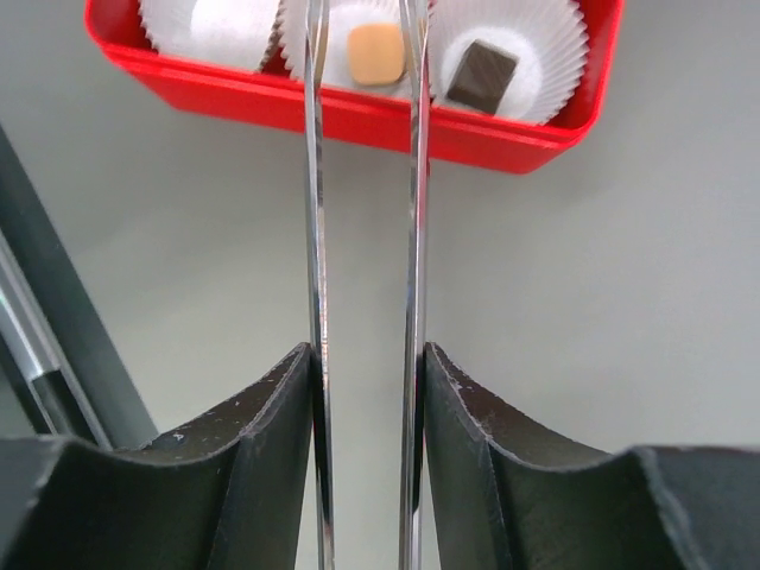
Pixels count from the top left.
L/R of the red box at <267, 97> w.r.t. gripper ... left
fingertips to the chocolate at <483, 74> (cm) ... 15.2
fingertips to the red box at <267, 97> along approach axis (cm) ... 10.1
